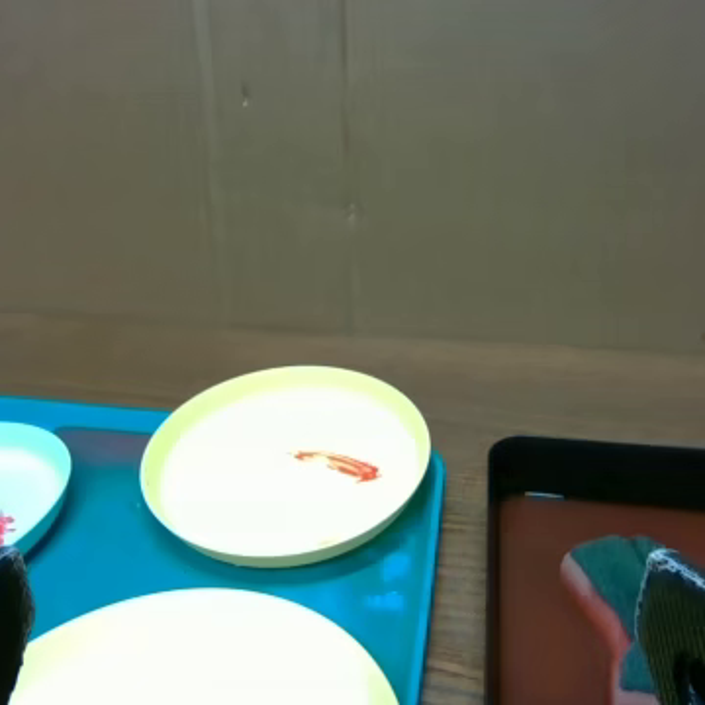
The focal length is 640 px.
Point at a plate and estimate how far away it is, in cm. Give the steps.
Location: (286, 459)
Edges: (147, 501), (428, 431)
Size in the image = √((428 − 147)² + (501 − 431)²) = 290 px
Real size ≈ 18.3 cm
Distance = focal length × real size ÷ size in the image = 640 × 18.3 ÷ 290 = 40.4 cm
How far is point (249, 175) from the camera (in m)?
0.635
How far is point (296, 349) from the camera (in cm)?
63.3
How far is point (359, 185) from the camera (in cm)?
60.8
